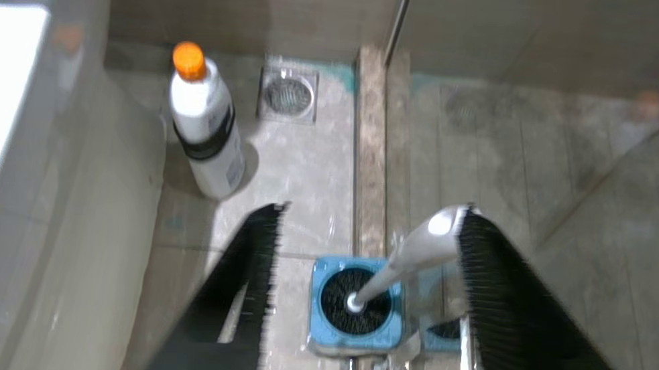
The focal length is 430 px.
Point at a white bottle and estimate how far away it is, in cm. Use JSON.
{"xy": [200, 99], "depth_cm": 47.4}
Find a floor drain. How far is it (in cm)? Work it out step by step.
Location: (289, 84)
Endpoints: (259, 91), (315, 97)
Size in pixels = √((315 - 259)² + (97 - 91)²) = 56 px
Real size ≈ 9.8 cm
Distance from the camera = focal length · real size / size in pixels = 430 · 9.8 / 56 = 75.2 cm
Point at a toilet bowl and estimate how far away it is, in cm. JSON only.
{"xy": [33, 144], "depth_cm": 27.0}
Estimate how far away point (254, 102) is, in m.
0.750
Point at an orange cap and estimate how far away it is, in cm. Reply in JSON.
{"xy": [188, 59], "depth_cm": 44.4}
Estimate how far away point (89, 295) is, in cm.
49.1
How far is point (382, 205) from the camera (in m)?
0.672
